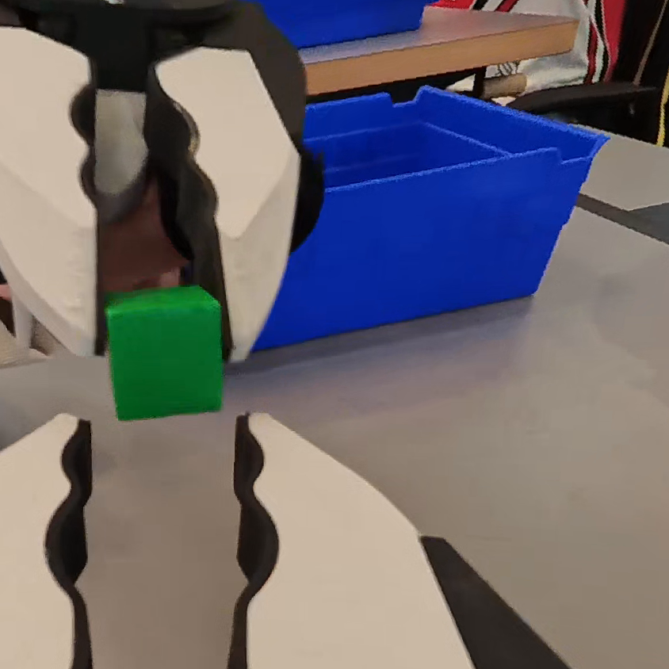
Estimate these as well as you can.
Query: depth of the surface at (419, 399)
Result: 39.7 centimetres.
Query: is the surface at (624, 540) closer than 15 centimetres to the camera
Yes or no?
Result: No.
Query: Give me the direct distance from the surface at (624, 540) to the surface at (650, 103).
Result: 138.0 centimetres.
